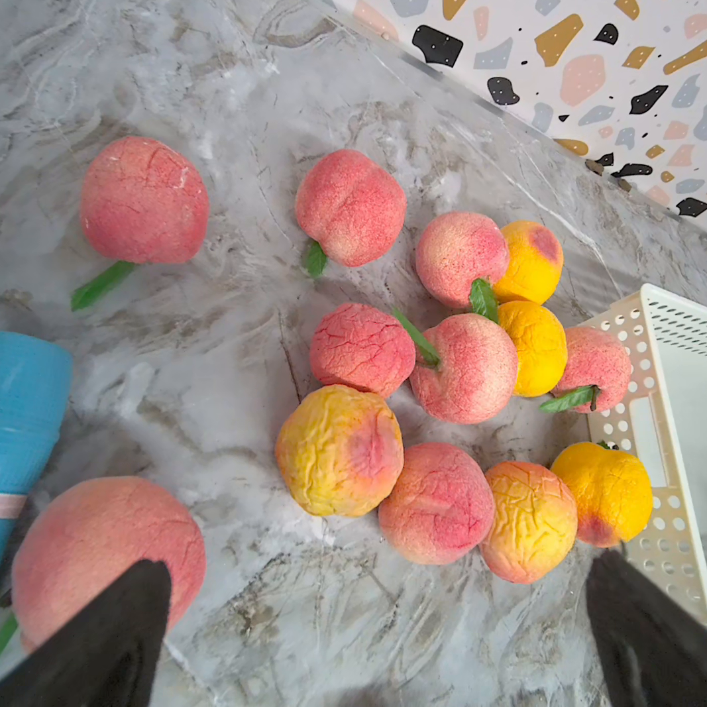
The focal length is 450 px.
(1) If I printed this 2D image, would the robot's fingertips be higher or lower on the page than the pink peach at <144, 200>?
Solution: Lower.
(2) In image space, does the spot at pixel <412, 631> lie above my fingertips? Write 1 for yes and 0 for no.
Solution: 0.
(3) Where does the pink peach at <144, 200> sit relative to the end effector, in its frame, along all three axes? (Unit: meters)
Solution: Left by 0.118 metres; up by 0.039 metres; forward by 0.167 metres.
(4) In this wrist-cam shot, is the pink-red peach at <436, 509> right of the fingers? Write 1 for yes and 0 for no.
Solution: 1
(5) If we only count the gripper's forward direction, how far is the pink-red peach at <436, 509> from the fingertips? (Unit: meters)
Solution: 0.117 metres.
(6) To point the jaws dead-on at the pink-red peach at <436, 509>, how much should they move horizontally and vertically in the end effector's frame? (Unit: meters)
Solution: Right by 0.033 metres; down by 0.111 metres.
